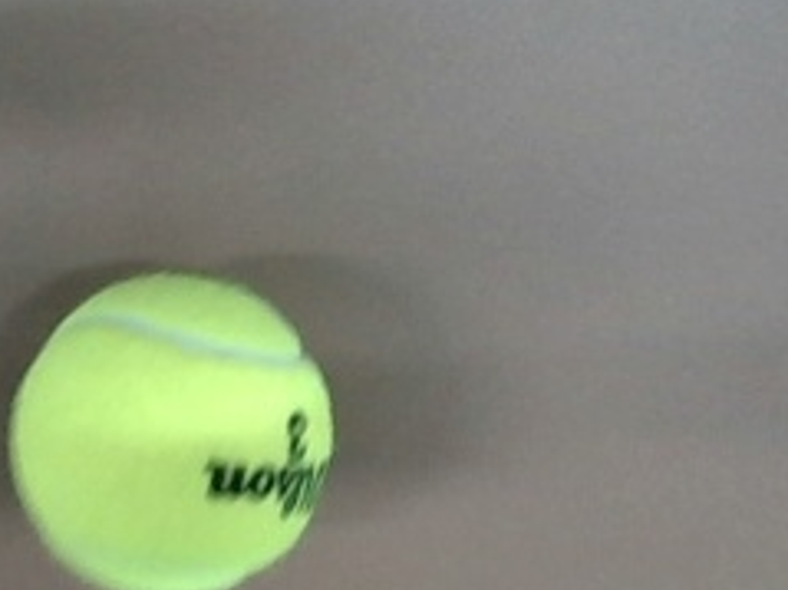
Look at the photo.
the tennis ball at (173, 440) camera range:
25.2cm
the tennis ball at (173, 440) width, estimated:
6.6cm
